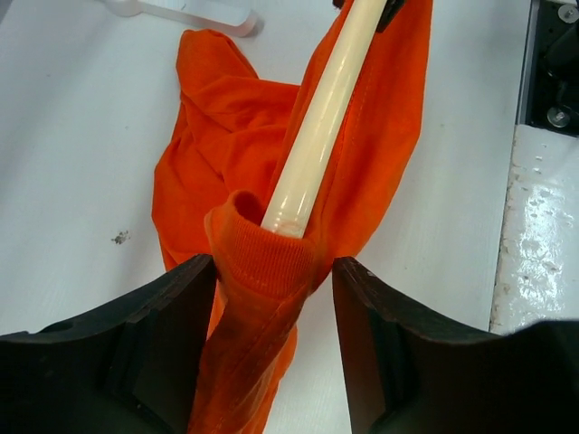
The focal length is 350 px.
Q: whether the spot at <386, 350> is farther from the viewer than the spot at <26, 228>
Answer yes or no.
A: No
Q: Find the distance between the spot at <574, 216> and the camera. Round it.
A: Around 43cm
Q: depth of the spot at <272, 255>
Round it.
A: Around 12cm
